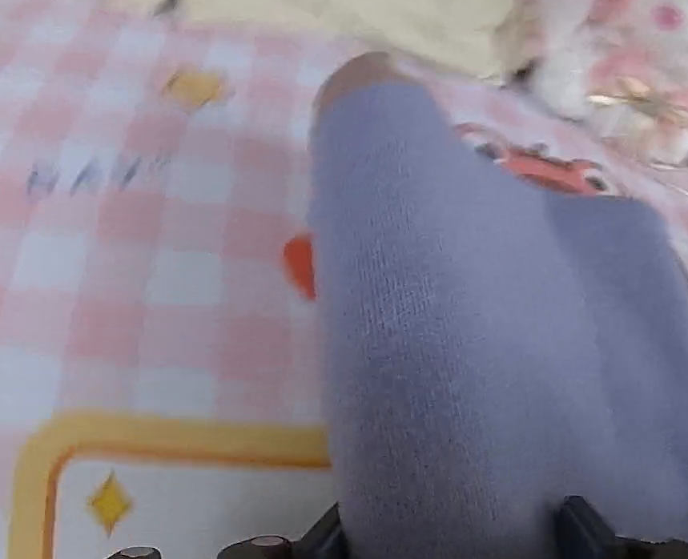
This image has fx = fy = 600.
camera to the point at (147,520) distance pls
15.5 cm
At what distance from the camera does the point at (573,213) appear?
22.4 cm
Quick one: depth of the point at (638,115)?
39.5 cm
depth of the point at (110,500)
15.5 cm
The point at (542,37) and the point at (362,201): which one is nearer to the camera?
the point at (362,201)
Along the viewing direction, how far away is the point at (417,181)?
17.2 cm
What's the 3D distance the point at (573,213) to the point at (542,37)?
22.7 cm
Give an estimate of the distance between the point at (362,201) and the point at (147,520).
10.8 cm
